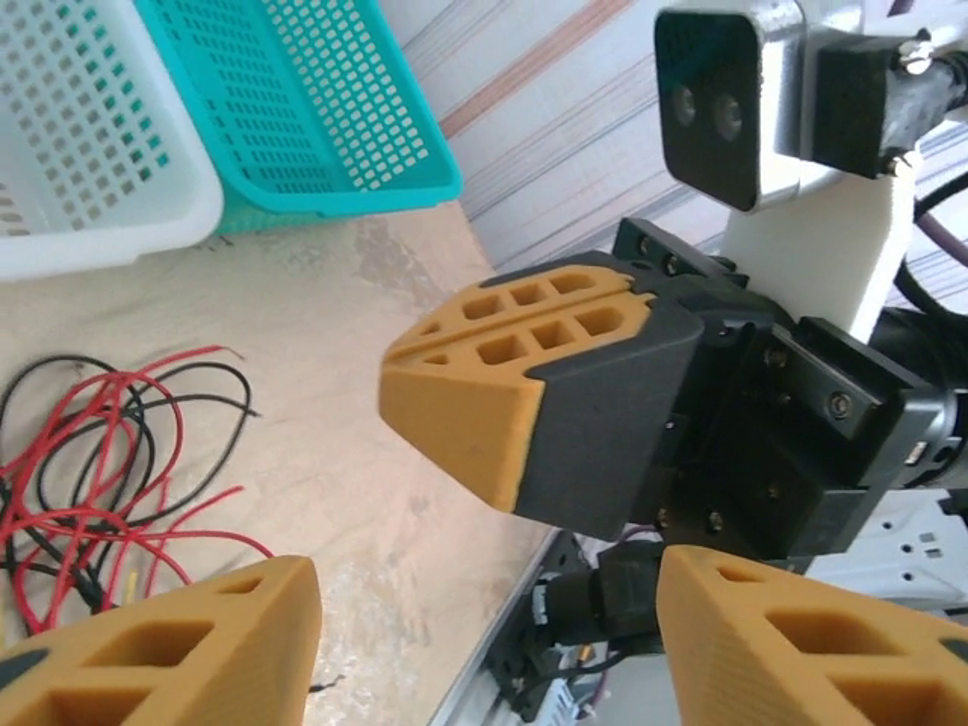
Looking through the wrist camera, the vertical separation between the gripper's forward line and the white basket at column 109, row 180 is 0.02 meters up.
The along-axis distance from the fingertips to the white basket works out to 0.26 meters.
